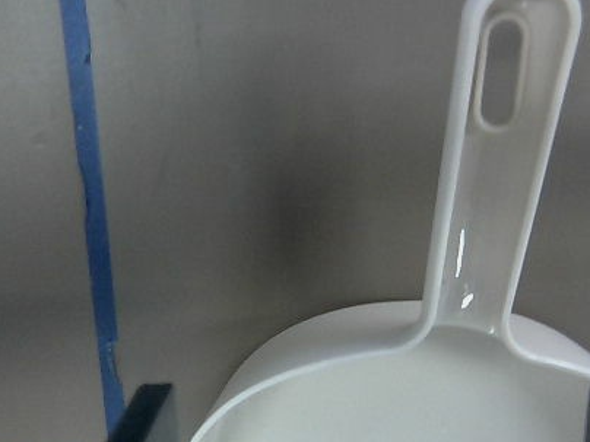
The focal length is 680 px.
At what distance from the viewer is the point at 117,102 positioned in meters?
0.279

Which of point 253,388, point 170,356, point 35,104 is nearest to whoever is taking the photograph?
point 253,388

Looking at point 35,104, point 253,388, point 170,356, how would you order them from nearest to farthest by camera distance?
point 253,388 < point 35,104 < point 170,356

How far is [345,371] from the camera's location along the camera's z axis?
302 millimetres

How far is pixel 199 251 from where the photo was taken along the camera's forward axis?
0.293 metres

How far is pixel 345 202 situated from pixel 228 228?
51 mm

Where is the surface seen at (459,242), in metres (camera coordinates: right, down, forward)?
(0.070, 0.009, 0.286)

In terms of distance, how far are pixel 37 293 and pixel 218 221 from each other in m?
0.088

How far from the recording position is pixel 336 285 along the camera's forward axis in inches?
11.55

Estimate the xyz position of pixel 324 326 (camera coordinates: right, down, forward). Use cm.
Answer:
(1.3, 4.5, 28.9)

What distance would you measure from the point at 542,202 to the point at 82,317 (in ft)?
0.675

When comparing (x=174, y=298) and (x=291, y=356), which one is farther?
(x=174, y=298)

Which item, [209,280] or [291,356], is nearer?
[291,356]

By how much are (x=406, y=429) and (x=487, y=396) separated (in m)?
0.040

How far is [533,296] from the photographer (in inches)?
11.41

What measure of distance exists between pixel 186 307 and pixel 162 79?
9.8cm

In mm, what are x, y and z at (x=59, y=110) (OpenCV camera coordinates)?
(-96, -45, 282)

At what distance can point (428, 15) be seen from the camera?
26.5 cm

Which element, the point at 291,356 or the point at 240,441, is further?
the point at 240,441

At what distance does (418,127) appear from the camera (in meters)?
0.275

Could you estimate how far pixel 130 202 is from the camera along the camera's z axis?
0.289m

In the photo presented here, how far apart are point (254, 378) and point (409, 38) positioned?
148mm

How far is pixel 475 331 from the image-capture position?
293mm
